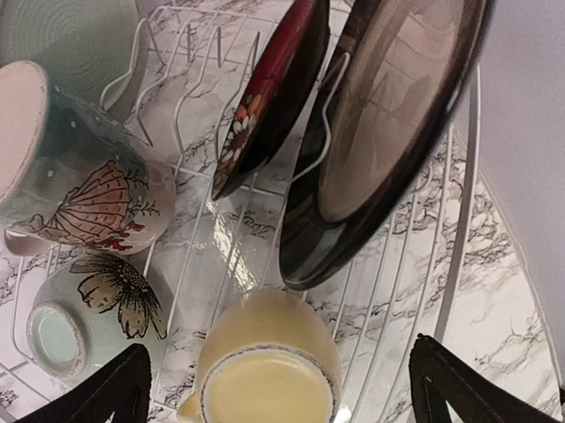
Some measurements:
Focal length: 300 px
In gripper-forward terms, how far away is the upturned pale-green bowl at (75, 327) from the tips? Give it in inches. 1.6 in more.
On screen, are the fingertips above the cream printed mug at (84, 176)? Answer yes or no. No.
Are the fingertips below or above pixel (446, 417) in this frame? In the frame, the fingertips are above pixel (446, 417).
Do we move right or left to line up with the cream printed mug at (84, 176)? Left.
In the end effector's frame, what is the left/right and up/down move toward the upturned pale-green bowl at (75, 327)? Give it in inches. Move 4.8 in to the left and 1.7 in down.
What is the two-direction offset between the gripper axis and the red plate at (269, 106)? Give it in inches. The in-plane displacement from the gripper axis to the red plate at (269, 106) amounts to 0.1 in to the left and 2.9 in up.
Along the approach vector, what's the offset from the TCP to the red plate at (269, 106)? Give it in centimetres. Roughly 6.2 cm.
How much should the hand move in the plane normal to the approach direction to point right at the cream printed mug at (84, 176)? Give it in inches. To line the gripper up with the cream printed mug at (84, 176) in its own frame, it should move 3.4 in to the left and 1.9 in up.
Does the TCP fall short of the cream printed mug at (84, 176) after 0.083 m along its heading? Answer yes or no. no
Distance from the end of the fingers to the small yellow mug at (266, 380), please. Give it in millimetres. About 19 mm.
